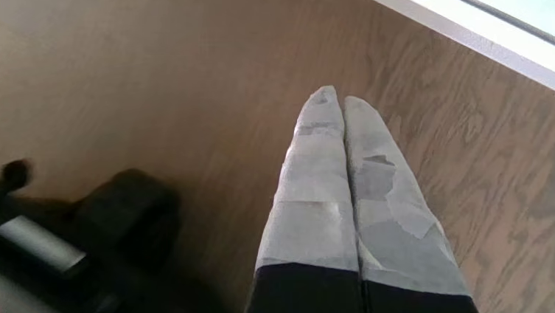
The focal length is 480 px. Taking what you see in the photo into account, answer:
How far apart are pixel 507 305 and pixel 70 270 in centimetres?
42.0

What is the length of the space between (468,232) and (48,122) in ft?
1.71

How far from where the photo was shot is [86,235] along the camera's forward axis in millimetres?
421

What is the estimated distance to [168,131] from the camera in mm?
562

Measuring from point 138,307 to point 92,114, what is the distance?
0.990ft

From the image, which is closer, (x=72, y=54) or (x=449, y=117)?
(x=449, y=117)

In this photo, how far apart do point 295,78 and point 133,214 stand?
0.21 metres

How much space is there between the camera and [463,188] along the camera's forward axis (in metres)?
0.47

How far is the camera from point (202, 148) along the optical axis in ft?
1.82

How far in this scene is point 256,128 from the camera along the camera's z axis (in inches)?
20.71

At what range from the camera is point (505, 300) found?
489 millimetres

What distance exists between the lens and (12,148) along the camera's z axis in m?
0.64

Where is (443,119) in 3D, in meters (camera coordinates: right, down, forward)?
(0.164, -0.037, 0.460)

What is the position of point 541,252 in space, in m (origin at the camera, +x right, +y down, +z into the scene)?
(0.263, 0.095, 0.464)

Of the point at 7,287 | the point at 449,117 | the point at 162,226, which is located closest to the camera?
the point at 7,287

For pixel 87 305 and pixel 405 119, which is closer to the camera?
pixel 87 305

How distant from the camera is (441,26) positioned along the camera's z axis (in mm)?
393

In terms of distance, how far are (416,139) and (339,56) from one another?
0.374 ft

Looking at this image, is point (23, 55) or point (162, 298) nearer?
point (162, 298)

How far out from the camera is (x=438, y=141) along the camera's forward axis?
468 mm

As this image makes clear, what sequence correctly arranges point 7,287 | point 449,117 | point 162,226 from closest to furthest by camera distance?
point 7,287 < point 449,117 < point 162,226

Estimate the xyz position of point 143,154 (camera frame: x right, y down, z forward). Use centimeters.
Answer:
(-16.2, -0.3, 58.2)

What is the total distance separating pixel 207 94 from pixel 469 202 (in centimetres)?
30.2
